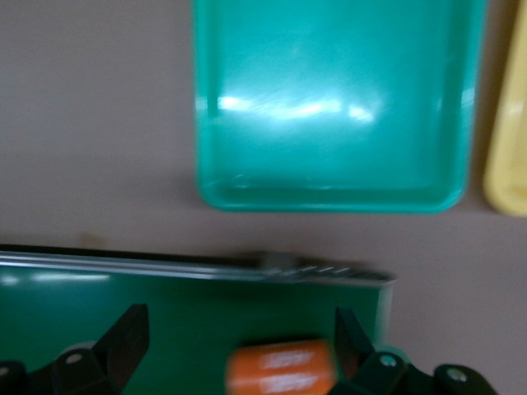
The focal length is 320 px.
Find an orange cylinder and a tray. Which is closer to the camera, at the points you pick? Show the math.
Orange cylinder: pixel (299, 368), depth ≈ 26.9 cm
Tray: pixel (335, 103), depth ≈ 31.0 cm
Compare the depths: 26.9 < 31.0
Closer to the camera: orange cylinder
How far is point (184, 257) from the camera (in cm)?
34.6
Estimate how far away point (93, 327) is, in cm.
28.5
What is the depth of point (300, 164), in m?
0.322
